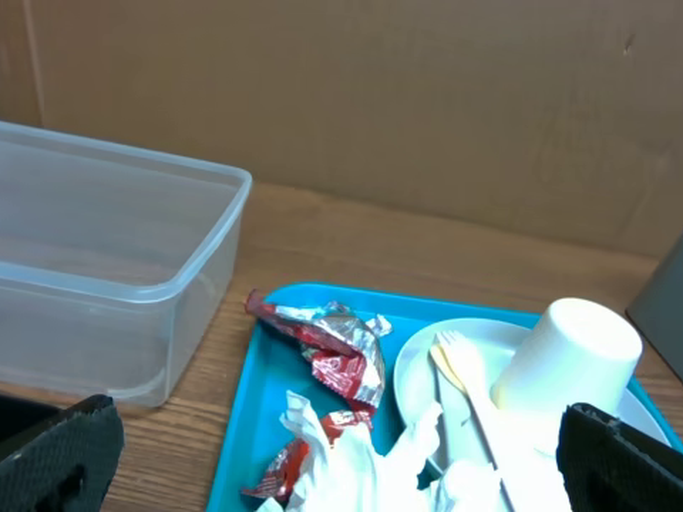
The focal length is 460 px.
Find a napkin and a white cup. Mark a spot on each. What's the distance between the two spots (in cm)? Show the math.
Napkin: pixel (355, 481), depth: about 20.6 cm
White cup: pixel (575, 360), depth: about 27.4 cm
Offset in the image plane: about 13.9 cm
Depth offset = 27.4 - 20.6 = 6.8 cm
Straight-line distance = sqrt(offset in the image plane^2 + depth offset^2) = sqrt(13.9^2 + 6.8^2) = 15.5 cm
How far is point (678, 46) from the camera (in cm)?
50.1
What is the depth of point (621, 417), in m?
0.331
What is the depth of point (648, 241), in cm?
61.5
